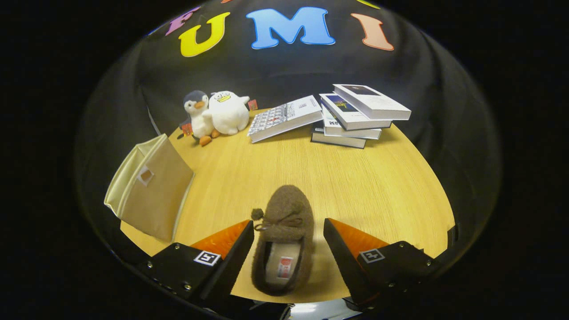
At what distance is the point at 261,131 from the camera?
424 mm

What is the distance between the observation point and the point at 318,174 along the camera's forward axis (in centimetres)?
33.1

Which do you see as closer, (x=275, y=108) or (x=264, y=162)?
(x=264, y=162)

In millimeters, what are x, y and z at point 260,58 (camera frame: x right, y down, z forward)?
(-115, -520, 442)

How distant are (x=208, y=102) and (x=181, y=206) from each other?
1.414ft

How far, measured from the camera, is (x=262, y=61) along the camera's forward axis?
1.494 feet

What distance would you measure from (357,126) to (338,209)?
0.23 m

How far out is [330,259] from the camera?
196 mm

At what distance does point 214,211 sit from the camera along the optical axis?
298 millimetres

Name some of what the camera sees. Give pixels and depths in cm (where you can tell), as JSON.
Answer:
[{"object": "beige fabric storage box", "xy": [151, 191]}, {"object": "brown fuzzy shoe", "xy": [285, 235]}, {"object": "wooden table", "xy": [377, 186], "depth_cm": 27.4}, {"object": "white duck", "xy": [228, 110], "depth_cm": 45.1}]

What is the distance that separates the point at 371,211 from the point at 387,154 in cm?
20.0

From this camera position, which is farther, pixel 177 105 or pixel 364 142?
pixel 177 105

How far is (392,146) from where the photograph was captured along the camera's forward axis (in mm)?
353

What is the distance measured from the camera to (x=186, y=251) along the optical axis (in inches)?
2.42

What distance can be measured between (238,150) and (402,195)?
47.3 centimetres

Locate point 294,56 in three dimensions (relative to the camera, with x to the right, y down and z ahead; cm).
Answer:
(2.4, -51.0, 42.9)

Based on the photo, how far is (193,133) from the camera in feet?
1.51

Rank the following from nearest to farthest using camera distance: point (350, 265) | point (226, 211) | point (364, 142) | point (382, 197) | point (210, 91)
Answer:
point (350, 265) < point (382, 197) < point (226, 211) < point (364, 142) < point (210, 91)
